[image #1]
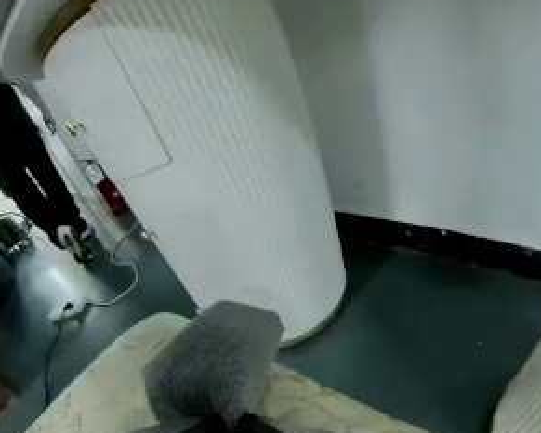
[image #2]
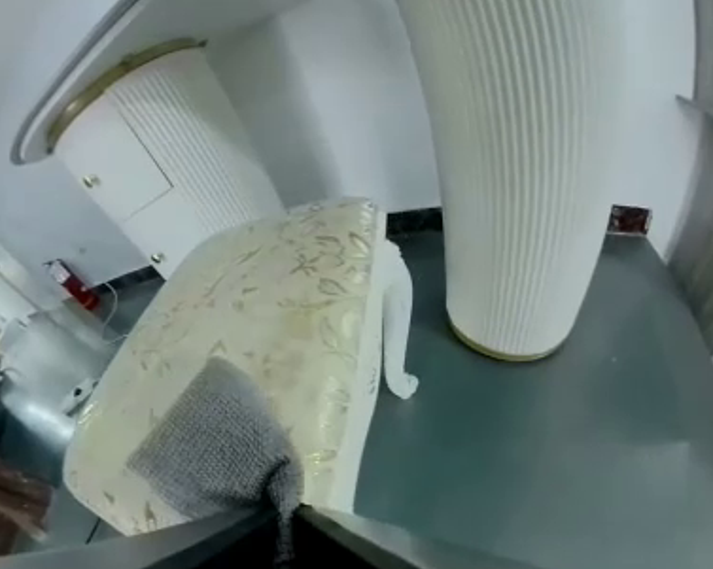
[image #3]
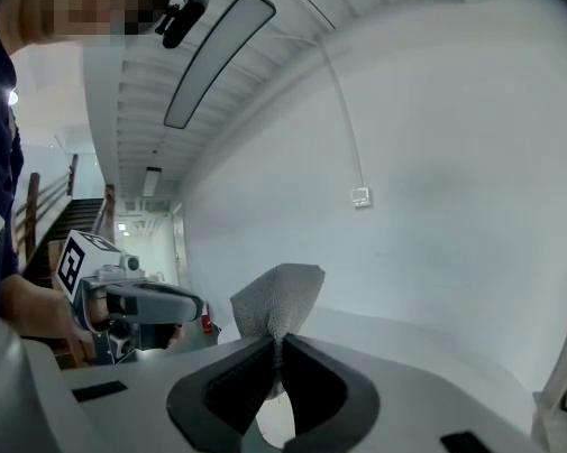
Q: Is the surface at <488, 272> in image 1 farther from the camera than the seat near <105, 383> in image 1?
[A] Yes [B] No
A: A
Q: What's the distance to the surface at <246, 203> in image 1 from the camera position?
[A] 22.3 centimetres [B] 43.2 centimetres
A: B
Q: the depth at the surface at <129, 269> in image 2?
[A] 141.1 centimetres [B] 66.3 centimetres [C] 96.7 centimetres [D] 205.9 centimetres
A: A
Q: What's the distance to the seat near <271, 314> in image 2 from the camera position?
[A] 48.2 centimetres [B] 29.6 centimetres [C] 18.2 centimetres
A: C
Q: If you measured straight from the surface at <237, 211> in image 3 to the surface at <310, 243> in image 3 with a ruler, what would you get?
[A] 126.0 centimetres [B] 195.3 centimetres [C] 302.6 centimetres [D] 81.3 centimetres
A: D
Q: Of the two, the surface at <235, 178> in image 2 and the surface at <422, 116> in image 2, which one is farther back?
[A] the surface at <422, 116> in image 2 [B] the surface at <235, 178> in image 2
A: A
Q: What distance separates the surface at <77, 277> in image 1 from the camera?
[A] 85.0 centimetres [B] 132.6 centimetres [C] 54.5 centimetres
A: B
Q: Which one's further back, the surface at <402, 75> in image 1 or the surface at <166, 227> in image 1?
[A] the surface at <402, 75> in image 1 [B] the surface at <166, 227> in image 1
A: A
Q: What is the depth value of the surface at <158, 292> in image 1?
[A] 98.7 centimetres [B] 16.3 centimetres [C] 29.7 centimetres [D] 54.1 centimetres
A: A
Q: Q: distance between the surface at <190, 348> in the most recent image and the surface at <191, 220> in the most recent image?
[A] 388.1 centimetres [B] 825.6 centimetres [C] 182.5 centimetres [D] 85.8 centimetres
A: C
